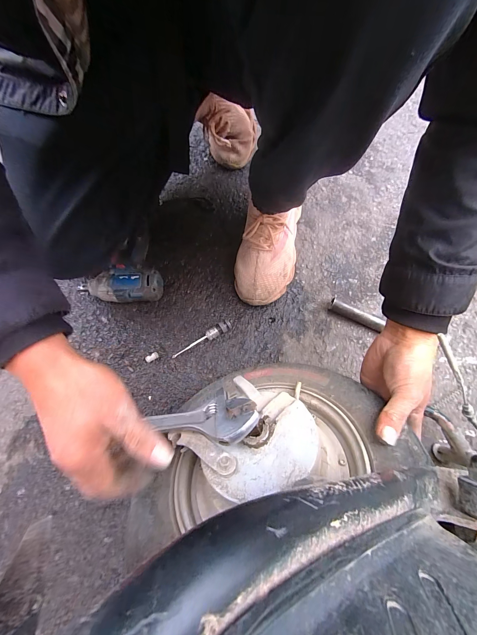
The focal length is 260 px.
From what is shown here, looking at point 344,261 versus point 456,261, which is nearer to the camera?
point 456,261

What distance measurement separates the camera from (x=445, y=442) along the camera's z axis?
449 millimetres

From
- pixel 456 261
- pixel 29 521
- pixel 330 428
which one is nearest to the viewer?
pixel 456 261

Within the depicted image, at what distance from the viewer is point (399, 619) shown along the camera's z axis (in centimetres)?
9.6

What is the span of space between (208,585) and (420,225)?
0.338 meters

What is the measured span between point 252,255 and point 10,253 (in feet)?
1.145

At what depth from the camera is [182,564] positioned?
8.7cm

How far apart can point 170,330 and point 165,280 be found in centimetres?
10.7

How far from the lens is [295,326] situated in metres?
0.514

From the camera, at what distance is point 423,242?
10.75 inches

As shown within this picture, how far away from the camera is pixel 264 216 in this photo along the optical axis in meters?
0.449

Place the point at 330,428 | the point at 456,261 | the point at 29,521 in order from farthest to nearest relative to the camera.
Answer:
1. the point at 29,521
2. the point at 330,428
3. the point at 456,261

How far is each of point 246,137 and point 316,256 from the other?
0.305m

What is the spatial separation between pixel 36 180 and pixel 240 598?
1.439 feet

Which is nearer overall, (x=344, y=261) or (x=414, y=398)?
(x=414, y=398)

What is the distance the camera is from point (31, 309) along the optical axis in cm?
21.3

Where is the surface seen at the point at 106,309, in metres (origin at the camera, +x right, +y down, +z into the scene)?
(-0.262, -0.016, 0.509)

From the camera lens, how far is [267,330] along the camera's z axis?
1.676 feet

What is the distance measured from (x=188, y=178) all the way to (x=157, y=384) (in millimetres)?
464

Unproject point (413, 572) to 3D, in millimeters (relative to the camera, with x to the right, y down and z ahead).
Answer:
(79, 116, 116)

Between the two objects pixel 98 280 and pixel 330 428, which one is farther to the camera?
pixel 98 280

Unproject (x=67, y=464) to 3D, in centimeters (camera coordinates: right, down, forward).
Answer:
(-14.7, 12.7, 22.0)

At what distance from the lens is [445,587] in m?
0.112
